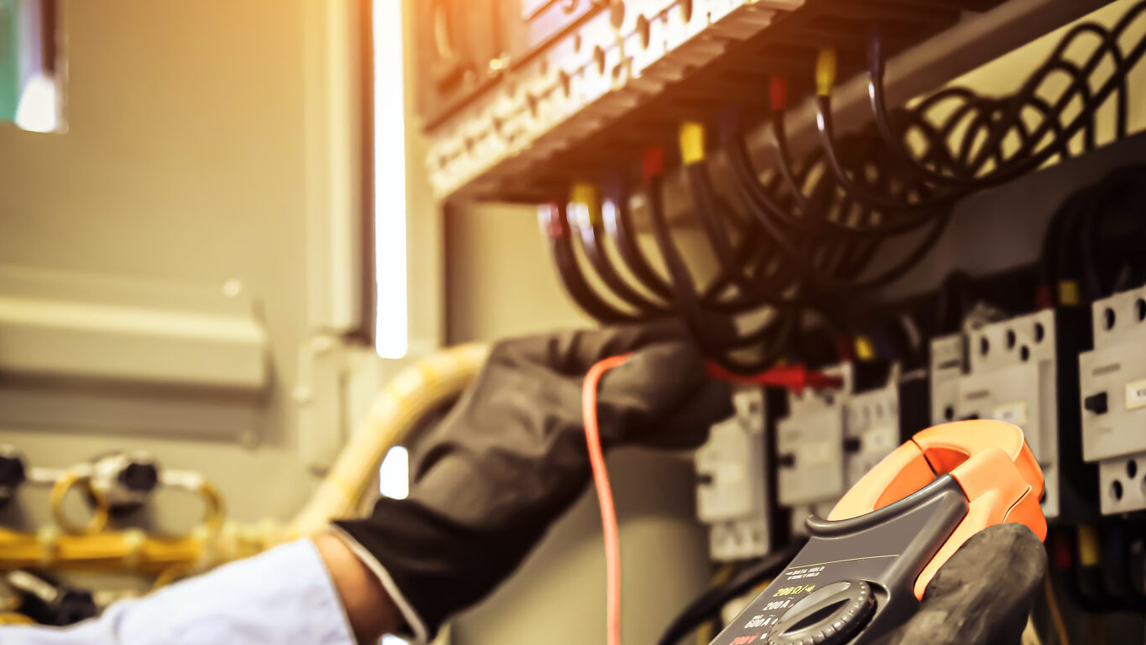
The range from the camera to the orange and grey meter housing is twenty-three inches.
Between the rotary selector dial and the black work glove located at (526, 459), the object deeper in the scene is the black work glove.
